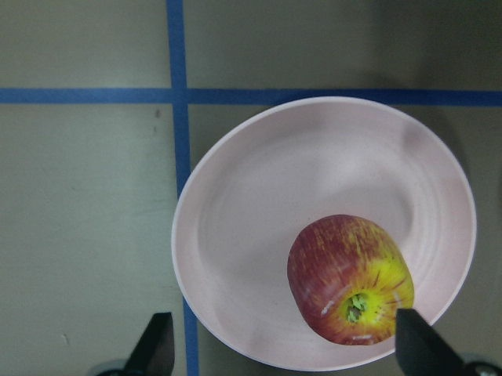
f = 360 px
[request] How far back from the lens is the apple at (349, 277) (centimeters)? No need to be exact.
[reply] It's roughly 19 centimeters from the lens.
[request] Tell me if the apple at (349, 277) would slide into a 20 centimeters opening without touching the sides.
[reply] Yes
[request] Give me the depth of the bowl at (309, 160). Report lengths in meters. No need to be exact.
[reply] Looks like 0.24 meters.
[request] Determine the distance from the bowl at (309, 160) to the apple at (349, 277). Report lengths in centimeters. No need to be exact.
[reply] 8 centimeters or so.
